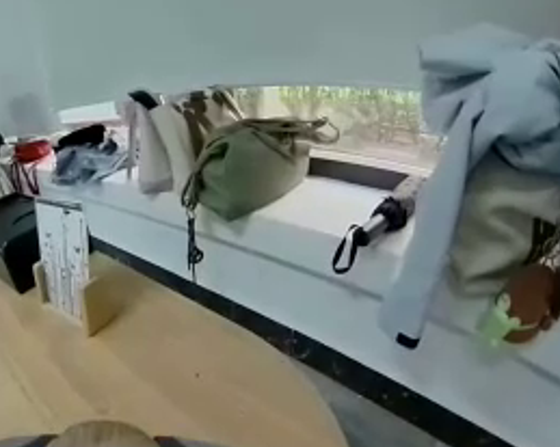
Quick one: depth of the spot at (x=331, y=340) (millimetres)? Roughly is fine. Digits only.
782

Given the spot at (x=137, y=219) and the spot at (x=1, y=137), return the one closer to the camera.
spot at (x=137, y=219)

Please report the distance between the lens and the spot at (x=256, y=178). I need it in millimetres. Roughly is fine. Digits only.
732

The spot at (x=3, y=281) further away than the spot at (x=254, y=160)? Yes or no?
No

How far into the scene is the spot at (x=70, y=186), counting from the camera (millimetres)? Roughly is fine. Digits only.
1101

